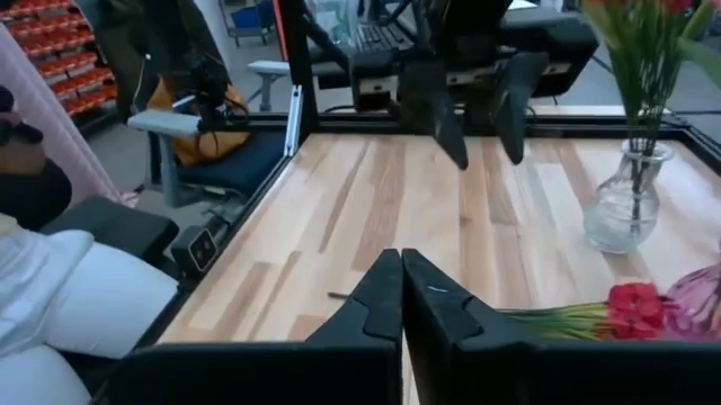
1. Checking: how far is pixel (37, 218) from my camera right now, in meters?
It's roughly 0.865 meters from the lens.
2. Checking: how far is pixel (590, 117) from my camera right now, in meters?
It's roughly 0.779 meters from the lens.
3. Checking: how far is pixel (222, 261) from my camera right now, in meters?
It's roughly 0.500 meters from the lens.
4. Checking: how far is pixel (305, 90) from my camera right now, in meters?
It's roughly 0.794 meters from the lens.
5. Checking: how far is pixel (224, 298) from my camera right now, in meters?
It's roughly 0.443 meters from the lens.
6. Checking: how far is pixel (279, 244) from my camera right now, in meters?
It's roughly 0.522 meters from the lens.
